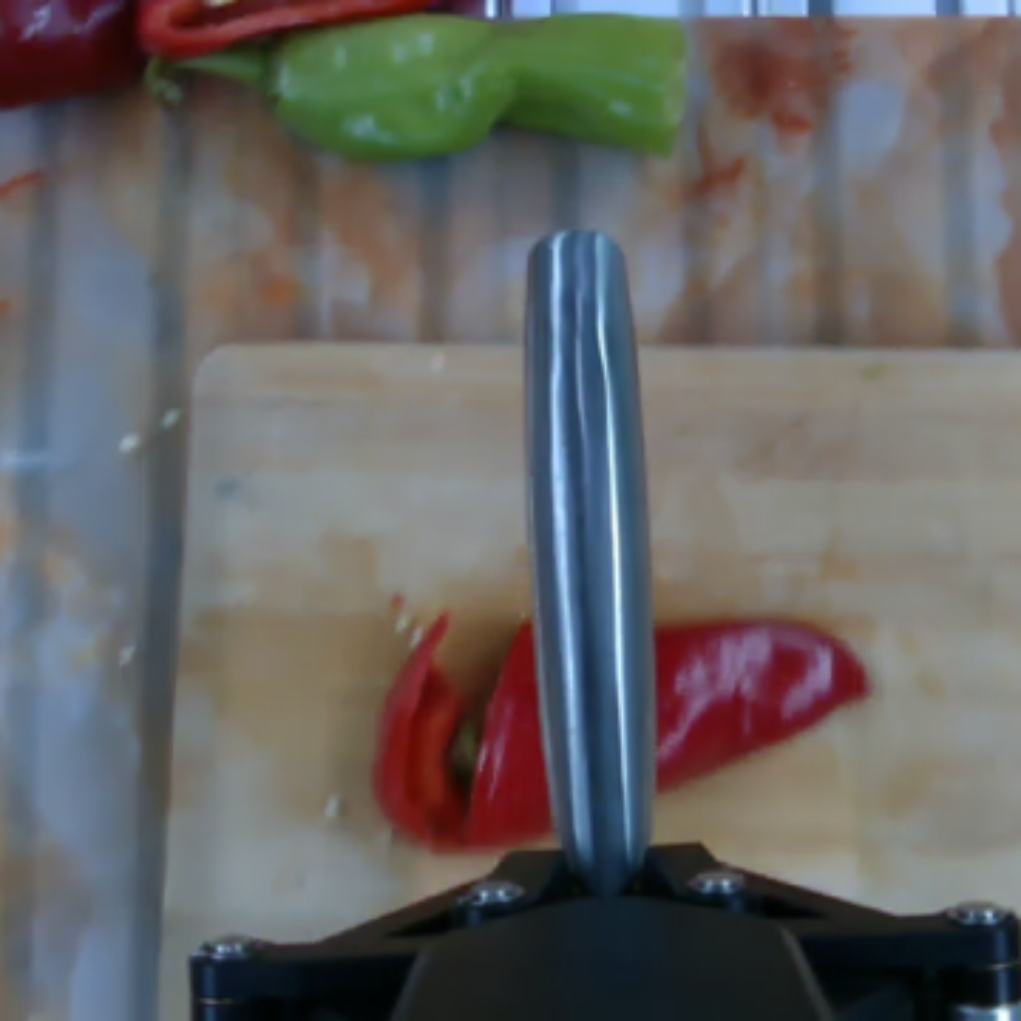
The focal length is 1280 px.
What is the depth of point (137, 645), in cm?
38.5
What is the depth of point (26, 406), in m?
0.40
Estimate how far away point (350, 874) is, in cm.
35.9
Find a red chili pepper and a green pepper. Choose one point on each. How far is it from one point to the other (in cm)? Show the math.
Red chili pepper: pixel (755, 676), depth ~ 35.2 cm
Green pepper: pixel (389, 89), depth ~ 37.6 cm
Difference in the image plane ~ 19.9 cm
Depth difference = 37.6 - 35.2 = 2.4 cm
Straight-line distance = sqrt(difference in the image plane**2 + depth difference**2) = sqrt(19.9**2 + 2.4**2) = 20.0 cm
